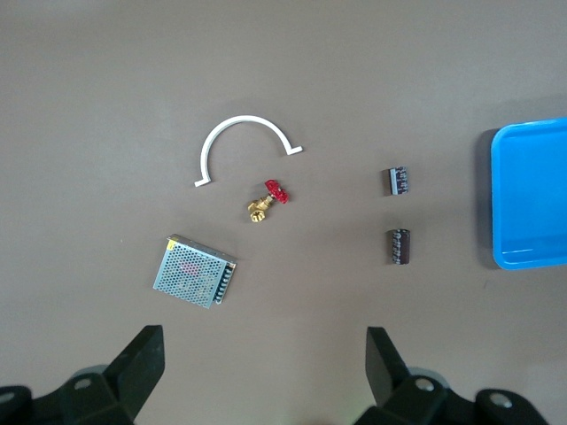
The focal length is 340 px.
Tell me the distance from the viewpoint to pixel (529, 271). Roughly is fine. 26 inches
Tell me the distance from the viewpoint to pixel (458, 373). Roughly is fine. 28 inches
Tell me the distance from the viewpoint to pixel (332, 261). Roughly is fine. 26 inches
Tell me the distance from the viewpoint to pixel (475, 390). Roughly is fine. 28 inches
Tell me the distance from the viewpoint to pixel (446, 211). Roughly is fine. 25 inches
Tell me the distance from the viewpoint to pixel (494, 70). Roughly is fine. 24 inches
